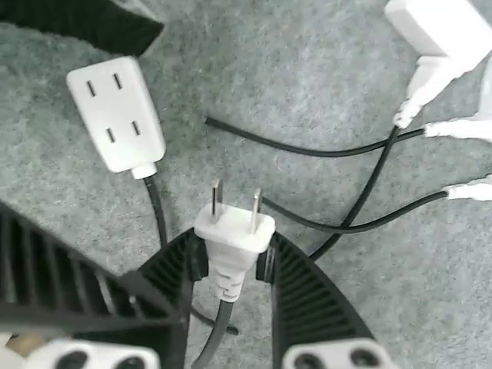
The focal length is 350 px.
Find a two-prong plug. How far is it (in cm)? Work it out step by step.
Pixel: (232, 229)
Edges: (195, 221), (258, 254)
Span in the image = sqrt((258 - 195)^2 + (254 - 221)^2) = 71 px
Real span ≈ 2.3 cm
Depth = focal length * real span / span in the image = 350 * 2.3 / 71 = 11.3 cm
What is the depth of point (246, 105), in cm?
18.6
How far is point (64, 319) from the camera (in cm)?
5.3
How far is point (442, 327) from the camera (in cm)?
26.0
